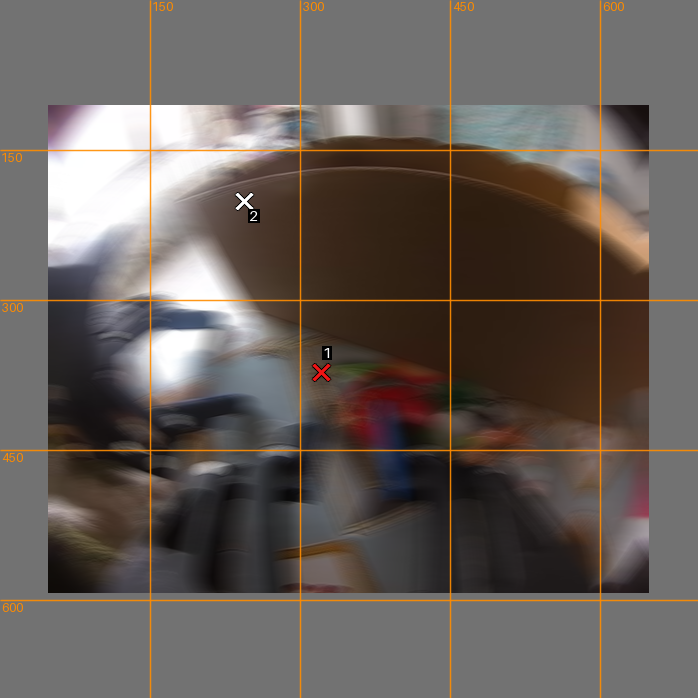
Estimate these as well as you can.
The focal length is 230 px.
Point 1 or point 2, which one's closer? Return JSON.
{"value": "point 2"}
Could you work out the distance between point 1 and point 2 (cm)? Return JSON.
{"value_cm": 10.9}
